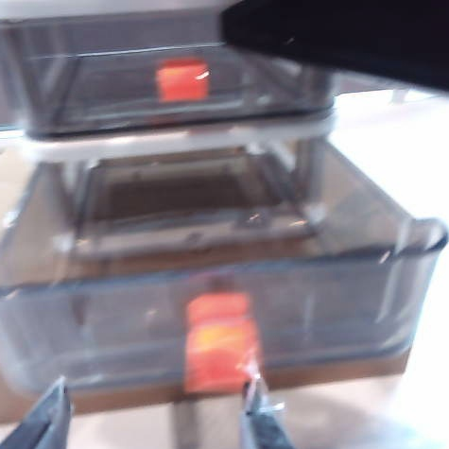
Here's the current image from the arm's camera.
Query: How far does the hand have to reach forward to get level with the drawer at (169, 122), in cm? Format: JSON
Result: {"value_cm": 10.6}
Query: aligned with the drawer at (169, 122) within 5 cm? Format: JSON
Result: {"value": true}
